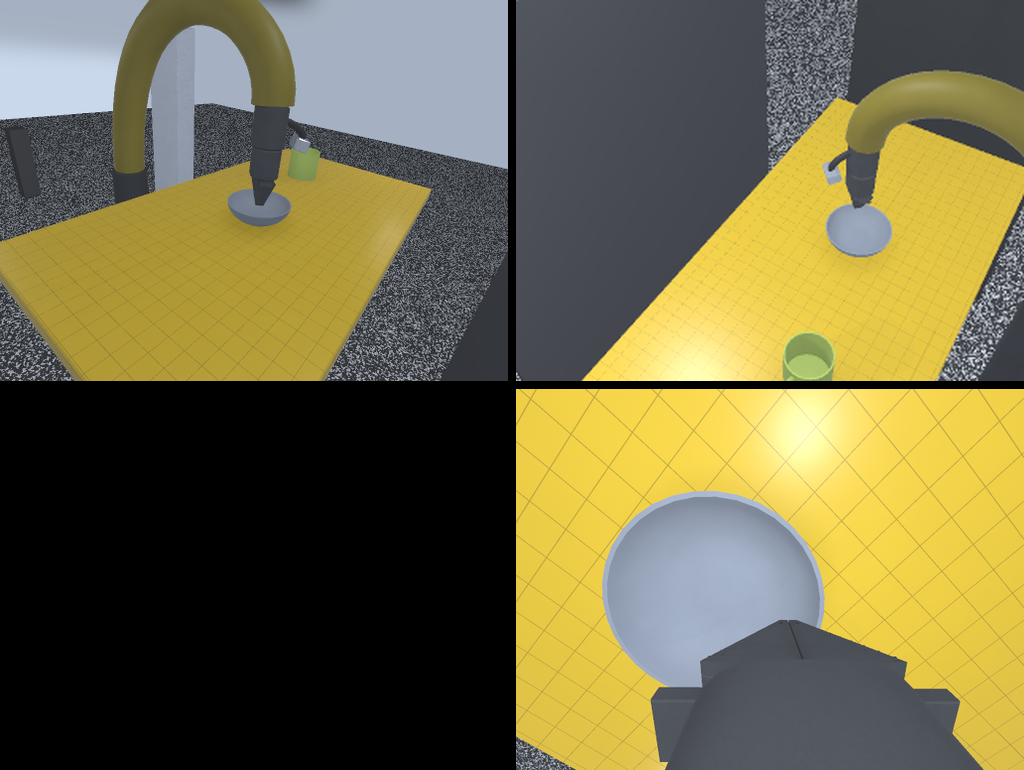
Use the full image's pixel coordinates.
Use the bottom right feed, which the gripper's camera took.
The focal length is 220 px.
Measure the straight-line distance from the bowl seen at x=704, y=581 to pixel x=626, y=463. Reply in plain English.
9.9 cm
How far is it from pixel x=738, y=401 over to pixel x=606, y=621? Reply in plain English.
19.8 cm
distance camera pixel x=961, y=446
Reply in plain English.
15.4 cm.
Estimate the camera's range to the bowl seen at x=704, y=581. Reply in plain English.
17.4 cm, roughly.
